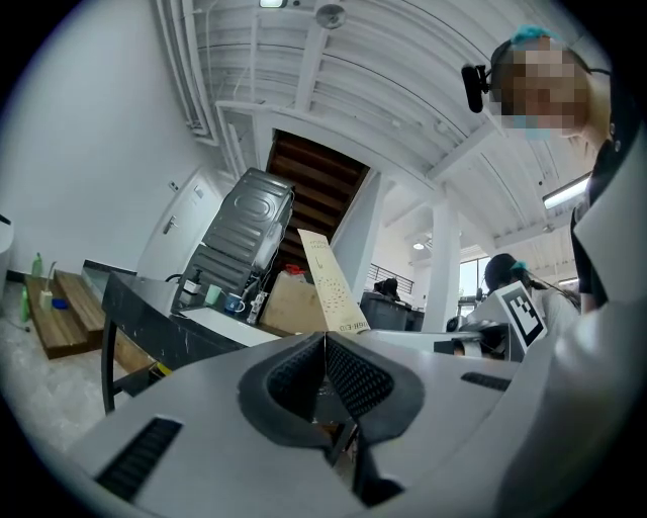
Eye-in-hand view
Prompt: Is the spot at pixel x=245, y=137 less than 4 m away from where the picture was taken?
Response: Yep.

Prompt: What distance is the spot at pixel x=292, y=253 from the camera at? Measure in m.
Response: 2.71 m.

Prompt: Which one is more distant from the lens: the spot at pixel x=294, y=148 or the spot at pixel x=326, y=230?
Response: The spot at pixel x=326, y=230.

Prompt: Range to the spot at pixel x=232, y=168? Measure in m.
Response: 2.21 m.

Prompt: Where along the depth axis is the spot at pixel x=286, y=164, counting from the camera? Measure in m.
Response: 1.81 m.

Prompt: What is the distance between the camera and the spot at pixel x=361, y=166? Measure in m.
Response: 1.77 m.

